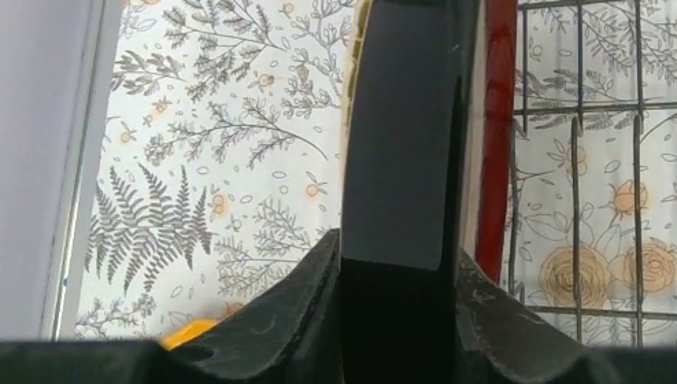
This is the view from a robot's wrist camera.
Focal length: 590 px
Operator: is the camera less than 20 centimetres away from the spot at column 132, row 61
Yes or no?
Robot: No.
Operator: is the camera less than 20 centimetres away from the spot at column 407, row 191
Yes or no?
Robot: Yes.
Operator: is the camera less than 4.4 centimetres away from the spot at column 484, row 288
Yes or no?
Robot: No.
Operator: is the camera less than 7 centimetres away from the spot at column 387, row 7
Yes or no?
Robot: No.
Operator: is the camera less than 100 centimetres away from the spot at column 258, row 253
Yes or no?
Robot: Yes.
